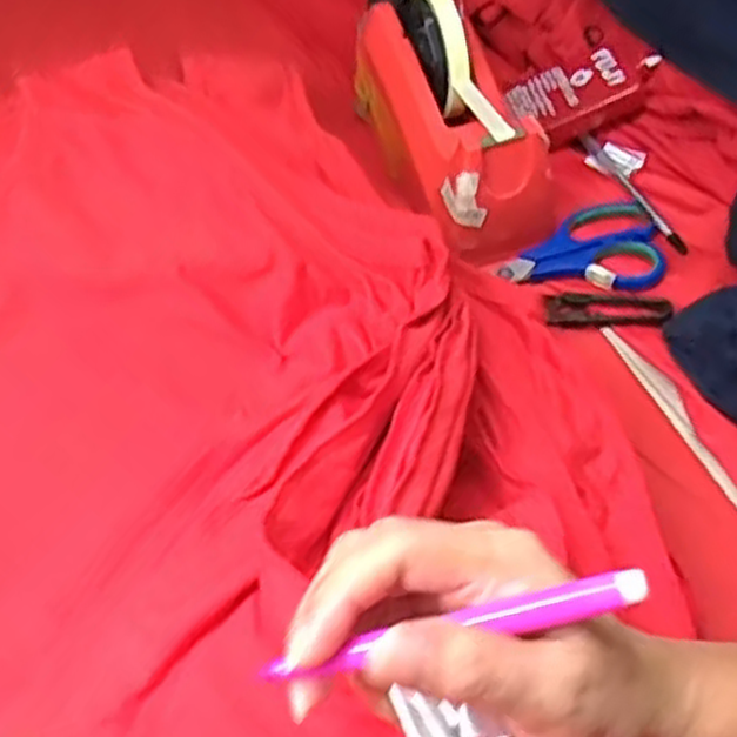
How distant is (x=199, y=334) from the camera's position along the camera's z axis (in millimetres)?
479

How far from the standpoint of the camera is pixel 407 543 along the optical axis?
0.261 meters

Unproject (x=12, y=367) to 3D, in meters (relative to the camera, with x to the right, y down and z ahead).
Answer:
(-0.176, -0.001, 0.464)

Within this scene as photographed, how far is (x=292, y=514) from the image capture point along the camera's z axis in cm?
35.7

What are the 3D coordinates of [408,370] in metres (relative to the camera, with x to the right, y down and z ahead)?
(0.018, 0.001, 0.412)

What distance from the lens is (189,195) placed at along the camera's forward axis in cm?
49.0

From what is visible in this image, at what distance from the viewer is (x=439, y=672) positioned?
23.9 cm

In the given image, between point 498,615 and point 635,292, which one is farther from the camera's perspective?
point 635,292

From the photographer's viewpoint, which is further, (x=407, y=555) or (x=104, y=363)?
(x=104, y=363)

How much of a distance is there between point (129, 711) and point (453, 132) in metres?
0.381

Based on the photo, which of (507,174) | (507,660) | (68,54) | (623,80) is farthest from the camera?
(68,54)

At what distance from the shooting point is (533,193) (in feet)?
1.883

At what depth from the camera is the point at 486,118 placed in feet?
1.836

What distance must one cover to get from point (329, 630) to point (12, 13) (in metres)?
0.708

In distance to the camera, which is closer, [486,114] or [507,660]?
[507,660]

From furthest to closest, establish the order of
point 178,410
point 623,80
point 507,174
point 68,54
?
point 68,54
point 623,80
point 507,174
point 178,410

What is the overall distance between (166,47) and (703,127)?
0.434 m

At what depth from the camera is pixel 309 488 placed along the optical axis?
366 mm

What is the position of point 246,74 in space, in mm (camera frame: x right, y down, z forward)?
(-78, -188, 593)

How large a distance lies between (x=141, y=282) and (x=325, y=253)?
97mm

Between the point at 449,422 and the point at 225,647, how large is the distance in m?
0.130

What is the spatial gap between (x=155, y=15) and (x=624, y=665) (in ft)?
2.325

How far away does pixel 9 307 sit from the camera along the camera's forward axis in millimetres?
474
